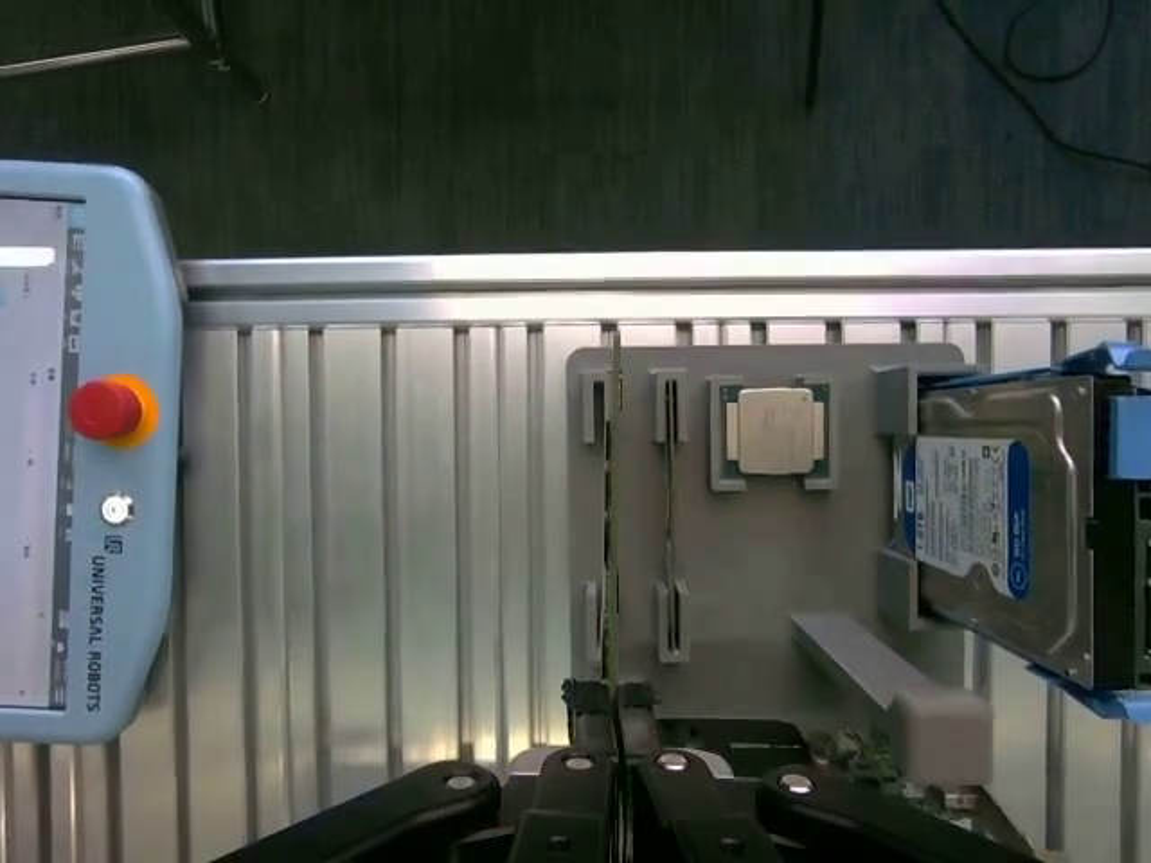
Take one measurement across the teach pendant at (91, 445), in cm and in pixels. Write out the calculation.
Physical size ≈ 29.3 cm
Edge pixels: (91, 166), (91, 743)
Apparent size = 743 - 166 = 577 px
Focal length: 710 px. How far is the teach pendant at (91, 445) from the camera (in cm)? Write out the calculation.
Depth = focal length × physical size / apparent size = 710 × 29.3 / 577 = 36.1 cm
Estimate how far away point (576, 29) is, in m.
1.21
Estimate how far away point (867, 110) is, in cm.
121.3
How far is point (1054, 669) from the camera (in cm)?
24.0
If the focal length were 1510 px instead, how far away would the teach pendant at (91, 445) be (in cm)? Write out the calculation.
Depth = focal length × physical size / apparent size = 1510 × 29.3 / 577 = 76.7 cm
